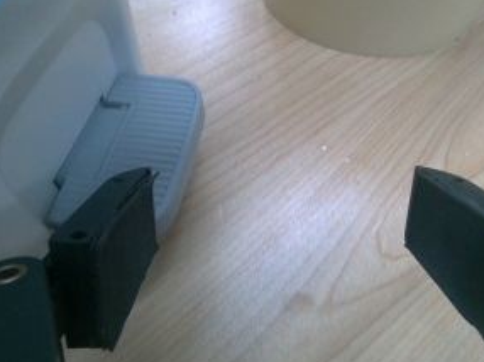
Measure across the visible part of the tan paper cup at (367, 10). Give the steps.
True size ~ 11.5 cm
Opposite edges: (271, 10), (479, 10)
Size in pixels = 479 - 271 = 208 px
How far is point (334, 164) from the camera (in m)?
0.16
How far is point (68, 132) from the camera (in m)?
0.12
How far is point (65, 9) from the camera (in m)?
0.10
